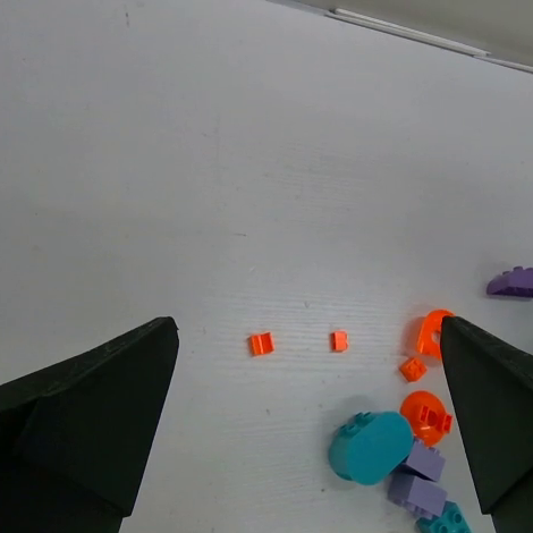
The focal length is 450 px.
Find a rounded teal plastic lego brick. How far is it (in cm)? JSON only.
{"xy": [371, 445], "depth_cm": 33.1}
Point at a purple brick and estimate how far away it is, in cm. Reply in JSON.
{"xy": [419, 496], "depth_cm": 33.4}
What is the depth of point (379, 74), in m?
0.49
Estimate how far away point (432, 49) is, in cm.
54.0
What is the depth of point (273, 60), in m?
0.45
